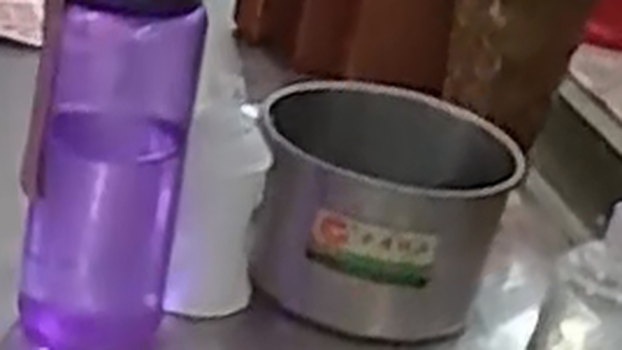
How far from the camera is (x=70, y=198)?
25.31 inches

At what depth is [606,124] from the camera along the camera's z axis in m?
0.97

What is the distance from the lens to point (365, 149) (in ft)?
2.54

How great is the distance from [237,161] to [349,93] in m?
0.11

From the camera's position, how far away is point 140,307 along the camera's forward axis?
65.5cm

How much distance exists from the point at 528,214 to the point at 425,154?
151mm

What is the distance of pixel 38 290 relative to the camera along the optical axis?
68.7 cm

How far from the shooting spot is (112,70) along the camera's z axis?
630mm

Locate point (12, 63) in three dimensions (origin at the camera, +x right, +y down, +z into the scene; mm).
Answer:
(-226, -84, 1025)

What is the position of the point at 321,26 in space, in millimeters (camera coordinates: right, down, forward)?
(8, -118, 1089)

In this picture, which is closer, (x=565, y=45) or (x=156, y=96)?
(x=156, y=96)

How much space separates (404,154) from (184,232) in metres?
0.14

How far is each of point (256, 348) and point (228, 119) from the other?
0.13 metres

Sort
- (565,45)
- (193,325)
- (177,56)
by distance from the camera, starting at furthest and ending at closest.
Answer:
(565,45)
(193,325)
(177,56)

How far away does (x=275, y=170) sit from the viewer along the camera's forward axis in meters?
0.71

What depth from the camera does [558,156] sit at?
0.97 metres

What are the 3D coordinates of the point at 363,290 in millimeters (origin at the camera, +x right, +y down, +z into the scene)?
(26, 59, 703)

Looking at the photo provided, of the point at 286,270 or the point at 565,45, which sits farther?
the point at 565,45

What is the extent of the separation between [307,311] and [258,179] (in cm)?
7.5

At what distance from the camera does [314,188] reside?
70.3cm

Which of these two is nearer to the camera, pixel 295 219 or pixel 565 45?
pixel 295 219

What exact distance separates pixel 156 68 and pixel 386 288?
0.549 feet

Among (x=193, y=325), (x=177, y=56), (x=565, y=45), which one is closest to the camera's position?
(x=177, y=56)
